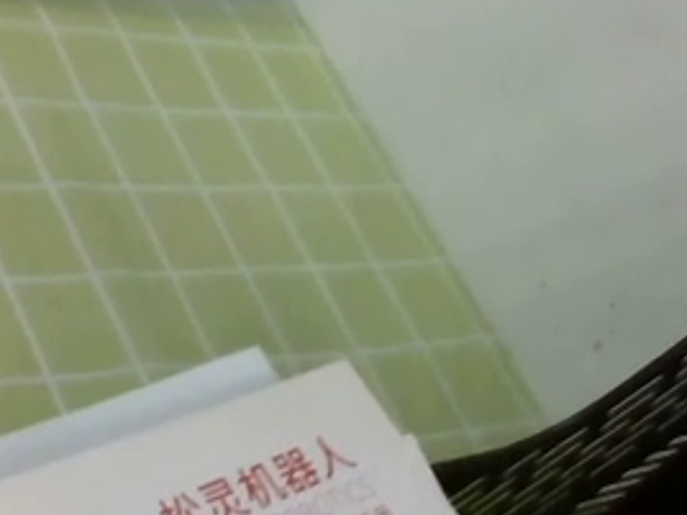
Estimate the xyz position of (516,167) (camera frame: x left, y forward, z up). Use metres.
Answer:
(-0.080, 0.718, 0.041)

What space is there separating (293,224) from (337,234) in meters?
0.02

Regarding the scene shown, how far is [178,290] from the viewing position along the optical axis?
2.113ft

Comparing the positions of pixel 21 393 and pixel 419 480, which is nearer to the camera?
pixel 419 480

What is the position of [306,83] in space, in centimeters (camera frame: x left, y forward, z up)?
(1.9, 78.4, 8.8)

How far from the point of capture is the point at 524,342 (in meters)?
0.72

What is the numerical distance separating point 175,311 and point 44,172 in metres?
0.08

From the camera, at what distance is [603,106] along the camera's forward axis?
678mm

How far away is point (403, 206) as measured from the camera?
76.2 centimetres

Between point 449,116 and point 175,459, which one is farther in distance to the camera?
point 449,116

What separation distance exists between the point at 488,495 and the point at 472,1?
0.27 metres

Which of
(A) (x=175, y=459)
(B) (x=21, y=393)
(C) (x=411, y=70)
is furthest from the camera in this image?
(C) (x=411, y=70)

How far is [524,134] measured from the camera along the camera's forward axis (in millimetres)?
713

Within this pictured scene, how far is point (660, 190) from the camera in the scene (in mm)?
660

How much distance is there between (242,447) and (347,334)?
0.29 metres

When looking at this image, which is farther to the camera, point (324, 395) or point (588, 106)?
point (588, 106)

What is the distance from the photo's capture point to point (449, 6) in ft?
2.42

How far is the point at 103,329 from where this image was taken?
1.995ft

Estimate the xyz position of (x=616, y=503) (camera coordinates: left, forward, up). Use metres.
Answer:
(-0.116, 0.660, -0.105)

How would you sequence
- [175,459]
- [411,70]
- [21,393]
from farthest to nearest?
[411,70] → [21,393] → [175,459]

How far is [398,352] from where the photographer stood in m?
0.69

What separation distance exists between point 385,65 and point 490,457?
299mm

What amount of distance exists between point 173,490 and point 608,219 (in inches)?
14.11
